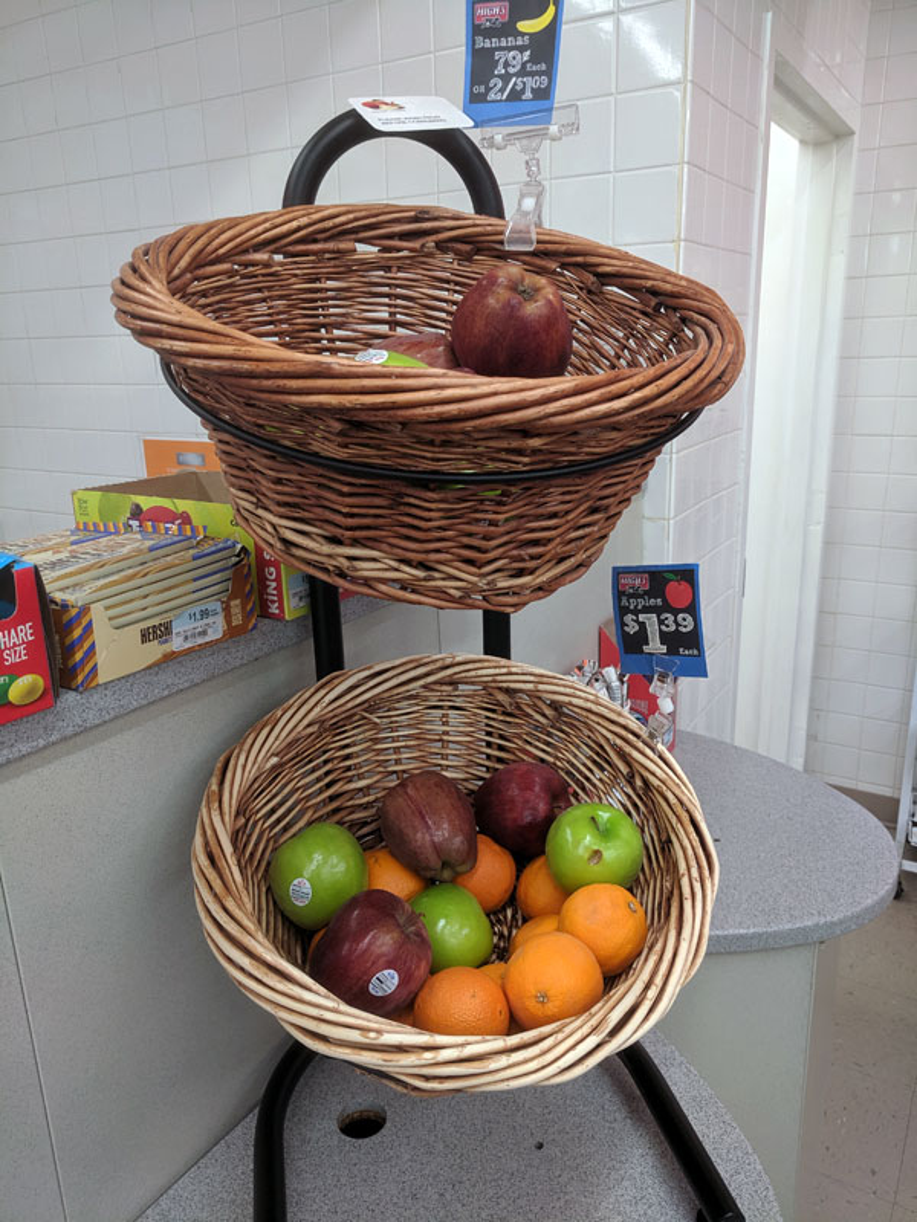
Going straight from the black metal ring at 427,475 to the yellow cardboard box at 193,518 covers 38.0 centimeters.
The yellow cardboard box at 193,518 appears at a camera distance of 101.4 centimeters.
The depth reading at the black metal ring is 69.3 centimeters.
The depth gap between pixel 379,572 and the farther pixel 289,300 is 20.7 centimeters.
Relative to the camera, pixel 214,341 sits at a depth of 66.8 centimeters.
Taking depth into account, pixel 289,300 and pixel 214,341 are 28.4 centimeters apart.
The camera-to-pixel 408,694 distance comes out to 95.9 centimeters.
